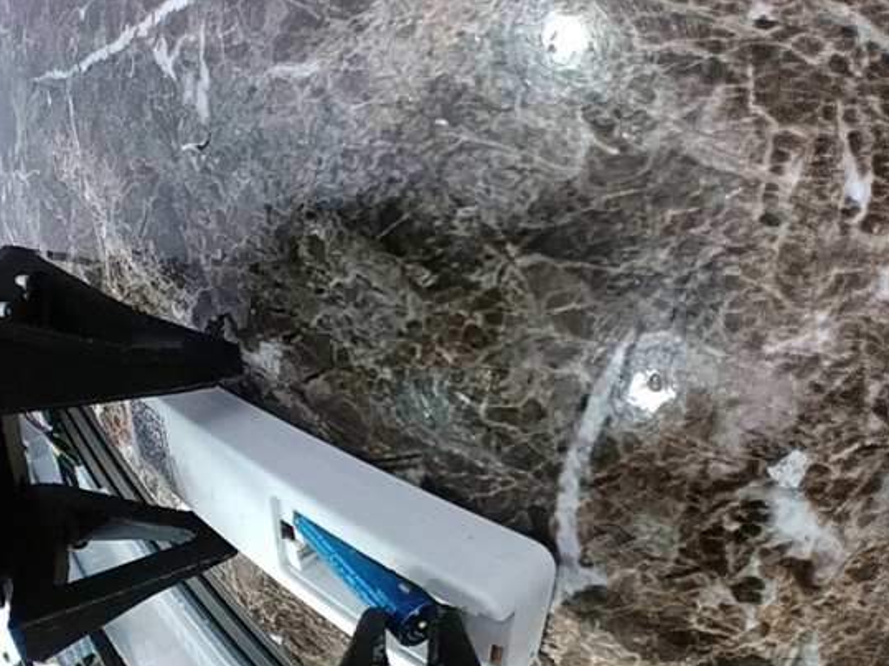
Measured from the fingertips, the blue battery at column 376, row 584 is 1 centimetre away.
